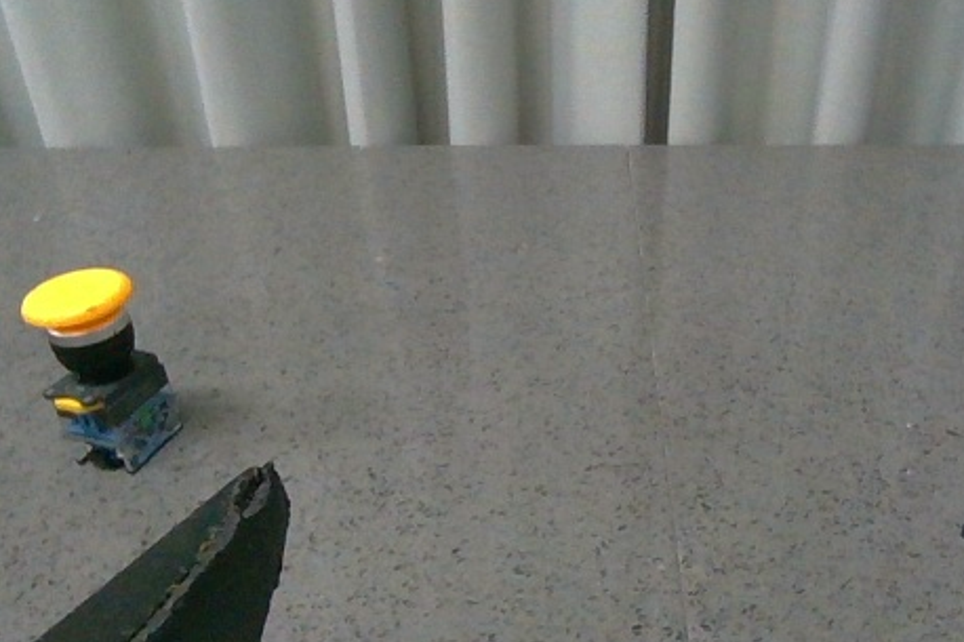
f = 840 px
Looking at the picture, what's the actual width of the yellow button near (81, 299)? 3.8 centimeters.
